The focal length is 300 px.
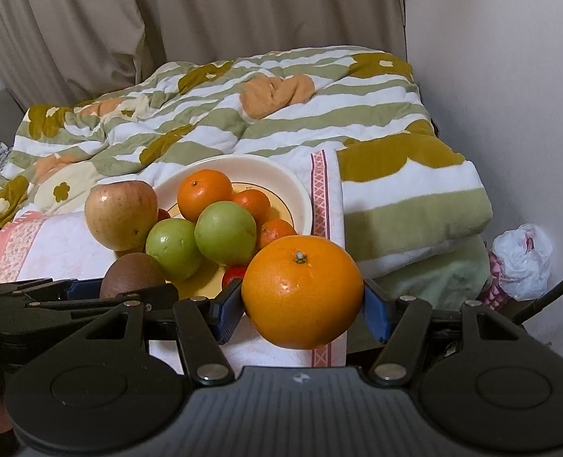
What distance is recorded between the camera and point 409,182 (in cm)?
41.5

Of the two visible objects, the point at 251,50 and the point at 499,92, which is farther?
the point at 251,50

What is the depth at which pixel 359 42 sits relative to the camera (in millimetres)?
1180

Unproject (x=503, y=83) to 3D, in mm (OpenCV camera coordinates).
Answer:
(490, -318, 481)

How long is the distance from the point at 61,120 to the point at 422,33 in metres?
1.419

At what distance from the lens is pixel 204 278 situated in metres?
0.269

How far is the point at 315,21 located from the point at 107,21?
946 mm

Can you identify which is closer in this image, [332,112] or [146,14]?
[332,112]

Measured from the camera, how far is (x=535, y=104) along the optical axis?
1.293 ft

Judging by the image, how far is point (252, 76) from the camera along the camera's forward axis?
2.948ft

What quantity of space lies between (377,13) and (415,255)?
1179 mm

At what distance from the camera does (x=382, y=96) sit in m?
0.713

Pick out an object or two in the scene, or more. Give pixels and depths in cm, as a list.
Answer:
- wall [520, 85]: 42.4 cm
- plastic bag [524, 263]: 45.5 cm
- green-striped quilt [280, 125]: 75.7 cm
- bowl [292, 190]: 28.5 cm

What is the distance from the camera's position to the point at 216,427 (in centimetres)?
4.4

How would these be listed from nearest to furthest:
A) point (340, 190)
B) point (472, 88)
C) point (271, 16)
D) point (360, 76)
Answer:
1. point (340, 190)
2. point (472, 88)
3. point (360, 76)
4. point (271, 16)

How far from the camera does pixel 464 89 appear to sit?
0.672 metres

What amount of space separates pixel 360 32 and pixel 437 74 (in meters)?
0.525

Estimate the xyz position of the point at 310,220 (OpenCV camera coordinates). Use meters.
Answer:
(0.024, -0.007, 0.250)
